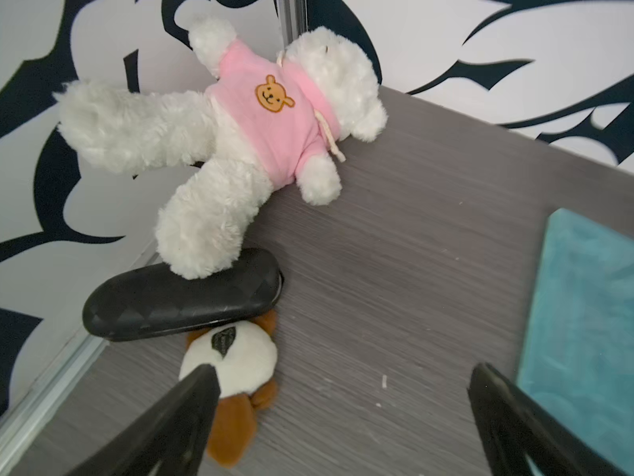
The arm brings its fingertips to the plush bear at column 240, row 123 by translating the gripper 0.09 m to the left, 0.06 m up and 0.21 m forward.
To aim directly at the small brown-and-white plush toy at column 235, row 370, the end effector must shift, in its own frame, down.
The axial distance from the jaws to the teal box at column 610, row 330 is 0.14 m.
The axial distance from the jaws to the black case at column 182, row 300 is 0.11 m.
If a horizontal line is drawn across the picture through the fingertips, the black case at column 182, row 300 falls above it.
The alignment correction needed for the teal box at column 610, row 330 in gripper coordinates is 0.28 m to the right and 0.12 m down.
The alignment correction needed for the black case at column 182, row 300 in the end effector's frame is 0.13 m to the left and 0.06 m down.
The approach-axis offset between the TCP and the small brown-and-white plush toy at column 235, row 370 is 0.08 m.
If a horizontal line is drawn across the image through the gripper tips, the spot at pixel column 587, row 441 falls below it.
